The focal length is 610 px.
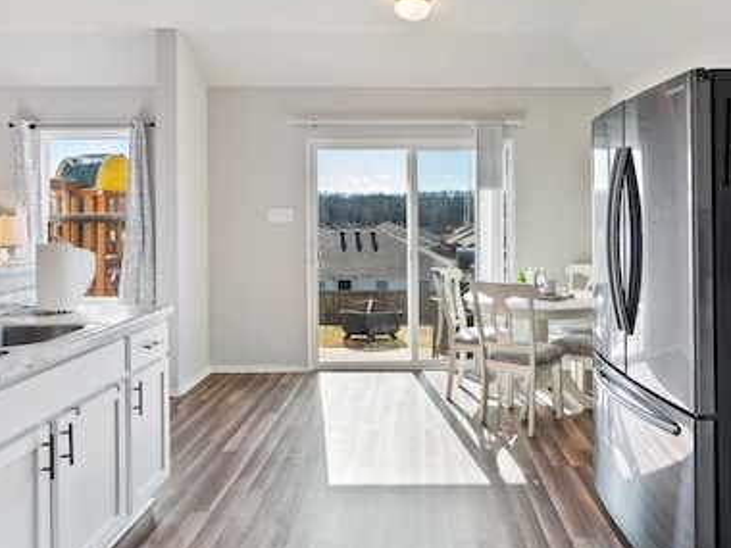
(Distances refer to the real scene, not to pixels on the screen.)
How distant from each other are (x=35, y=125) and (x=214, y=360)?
2500mm

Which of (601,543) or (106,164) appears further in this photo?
(106,164)

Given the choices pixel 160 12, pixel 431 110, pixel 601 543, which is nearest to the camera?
pixel 601 543

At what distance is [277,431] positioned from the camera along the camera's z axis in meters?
3.88

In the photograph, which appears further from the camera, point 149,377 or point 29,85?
point 29,85

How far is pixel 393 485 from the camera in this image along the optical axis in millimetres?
3032

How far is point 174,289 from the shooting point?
461 cm

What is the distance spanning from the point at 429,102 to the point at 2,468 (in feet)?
13.7

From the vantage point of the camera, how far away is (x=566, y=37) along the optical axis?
14.9ft

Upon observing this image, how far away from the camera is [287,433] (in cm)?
384

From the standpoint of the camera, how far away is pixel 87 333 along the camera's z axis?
225cm

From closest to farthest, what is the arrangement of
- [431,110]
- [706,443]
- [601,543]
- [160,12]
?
[706,443]
[601,543]
[160,12]
[431,110]

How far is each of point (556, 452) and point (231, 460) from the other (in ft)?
5.75

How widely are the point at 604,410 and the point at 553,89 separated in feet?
11.0

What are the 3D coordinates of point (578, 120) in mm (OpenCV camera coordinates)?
(1839, -1331, 5084)

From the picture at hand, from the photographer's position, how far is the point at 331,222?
5.36m

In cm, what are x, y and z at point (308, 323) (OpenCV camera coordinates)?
(-47, 42, 539)

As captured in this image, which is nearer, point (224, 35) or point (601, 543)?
point (601, 543)

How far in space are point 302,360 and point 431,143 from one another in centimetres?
217

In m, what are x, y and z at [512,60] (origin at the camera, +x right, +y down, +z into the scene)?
(1.20, -1.74, 4.80)

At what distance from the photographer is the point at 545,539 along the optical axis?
2.47 meters

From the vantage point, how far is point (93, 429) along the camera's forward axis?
228cm

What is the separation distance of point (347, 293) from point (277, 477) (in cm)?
241
